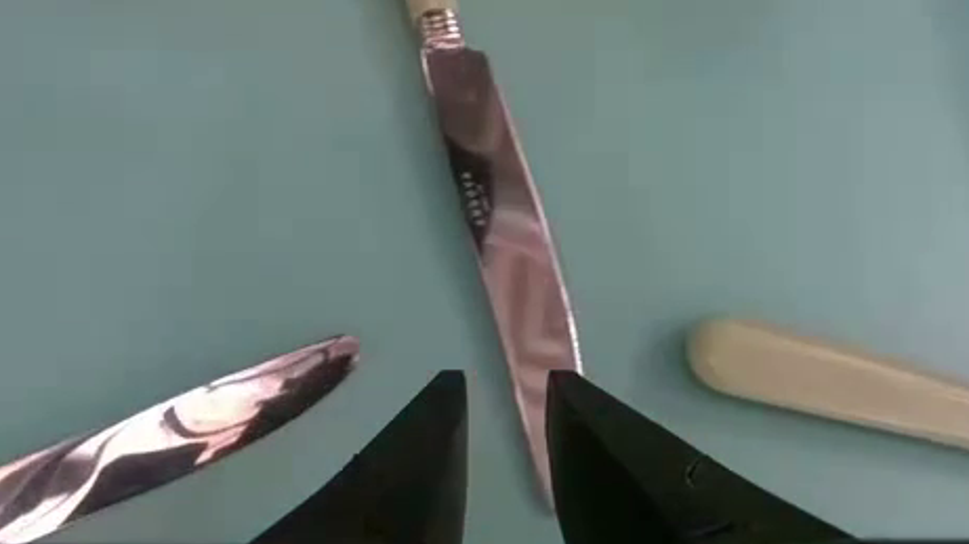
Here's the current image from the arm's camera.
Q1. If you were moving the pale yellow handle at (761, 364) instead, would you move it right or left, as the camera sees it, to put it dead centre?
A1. left

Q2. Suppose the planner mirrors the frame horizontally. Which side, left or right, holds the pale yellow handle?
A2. left

